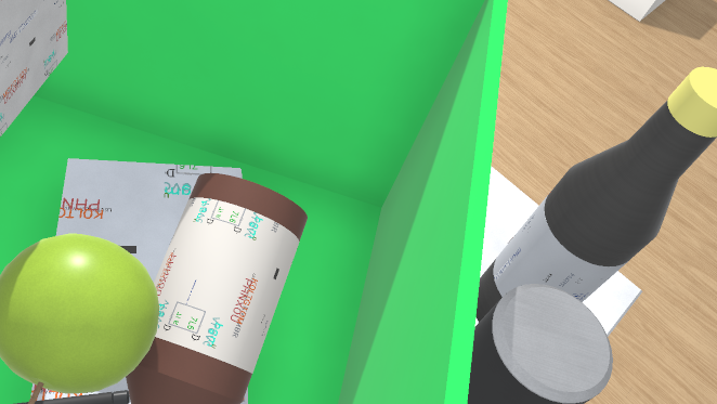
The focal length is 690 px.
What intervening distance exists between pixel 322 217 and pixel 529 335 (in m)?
0.20

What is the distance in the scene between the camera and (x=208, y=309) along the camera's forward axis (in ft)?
1.11

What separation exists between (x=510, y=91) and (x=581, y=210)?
1385 mm

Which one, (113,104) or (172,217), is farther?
(113,104)

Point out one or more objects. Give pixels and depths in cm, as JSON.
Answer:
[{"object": "can", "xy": [531, 368], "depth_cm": 34.9}, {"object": "bottle", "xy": [615, 196], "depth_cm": 37.8}]

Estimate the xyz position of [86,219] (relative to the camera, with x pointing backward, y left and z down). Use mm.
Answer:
(-433, 176, 11)

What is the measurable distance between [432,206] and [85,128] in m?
0.30

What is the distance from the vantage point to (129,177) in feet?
1.51

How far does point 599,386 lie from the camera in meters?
0.35

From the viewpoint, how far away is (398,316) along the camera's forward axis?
13.21 inches

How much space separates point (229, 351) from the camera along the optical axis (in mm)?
340

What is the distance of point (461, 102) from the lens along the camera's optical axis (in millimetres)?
349

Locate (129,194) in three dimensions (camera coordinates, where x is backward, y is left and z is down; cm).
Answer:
(-45.2, 15.4, -0.5)

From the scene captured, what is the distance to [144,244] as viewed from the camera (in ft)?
1.42

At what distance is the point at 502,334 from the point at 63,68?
0.35 metres

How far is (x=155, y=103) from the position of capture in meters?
0.49

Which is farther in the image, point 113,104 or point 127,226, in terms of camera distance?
point 113,104
